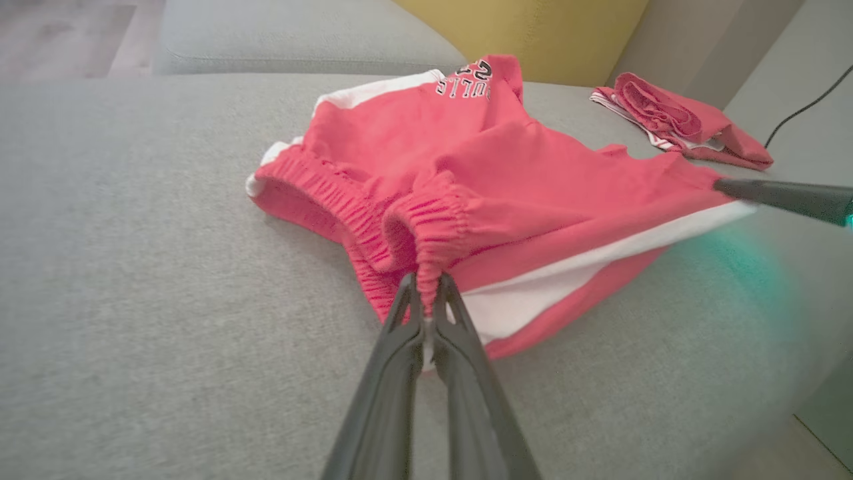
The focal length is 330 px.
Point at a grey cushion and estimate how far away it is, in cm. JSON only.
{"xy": [223, 35], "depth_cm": 47.6}
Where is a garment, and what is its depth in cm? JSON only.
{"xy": [688, 127], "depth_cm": 37.4}
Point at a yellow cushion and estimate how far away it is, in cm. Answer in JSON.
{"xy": [567, 35], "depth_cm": 61.3}
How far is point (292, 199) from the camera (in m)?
0.184
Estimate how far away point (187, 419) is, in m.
0.124
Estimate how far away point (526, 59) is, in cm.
63.6
